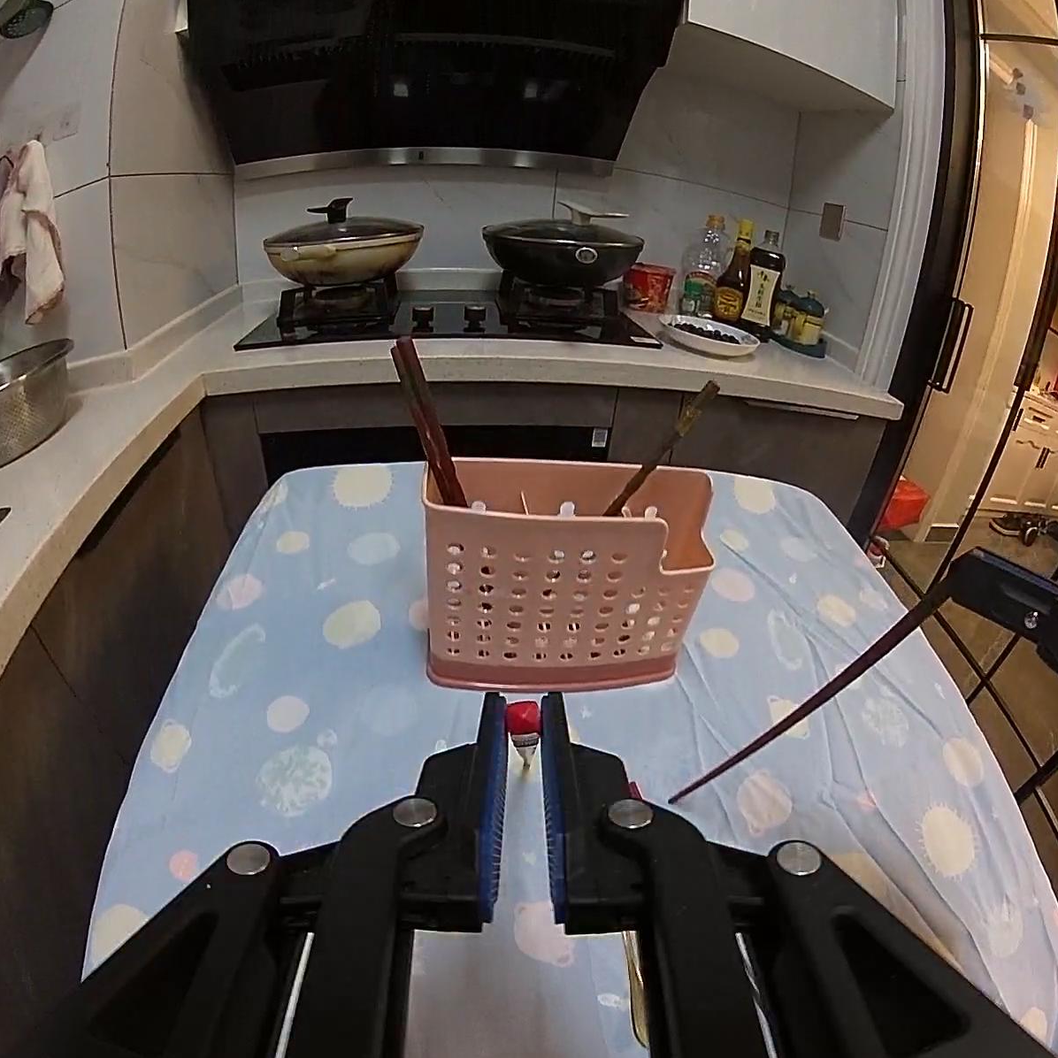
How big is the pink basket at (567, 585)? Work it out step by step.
True size ~ 17.6 cm
Opposite edges: (426, 575), (709, 575)
Size in pixels = 709 - 426 = 283 px
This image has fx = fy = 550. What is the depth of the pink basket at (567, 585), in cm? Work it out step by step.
Depth = focal length * true size / size in pixels = 550 * 17.6 / 283 = 34.2 cm
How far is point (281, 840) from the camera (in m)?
0.26
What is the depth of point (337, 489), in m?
0.54
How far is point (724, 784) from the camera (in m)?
0.32
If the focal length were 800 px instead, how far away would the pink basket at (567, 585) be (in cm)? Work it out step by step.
Depth = focal length * true size / size in pixels = 800 * 17.6 / 283 = 49.8 cm
